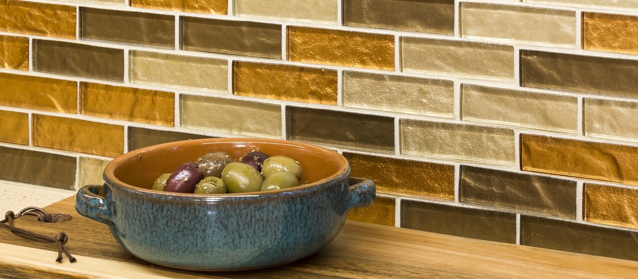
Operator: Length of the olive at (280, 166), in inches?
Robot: 1.0 in
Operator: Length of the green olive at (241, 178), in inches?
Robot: 1.0 in
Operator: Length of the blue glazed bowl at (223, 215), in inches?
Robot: 7.1 in
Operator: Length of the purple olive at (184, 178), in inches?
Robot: 1.0 in
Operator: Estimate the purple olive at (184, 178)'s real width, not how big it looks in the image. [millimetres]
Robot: 18 mm
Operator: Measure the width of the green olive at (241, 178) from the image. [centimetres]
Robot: 1.9 cm
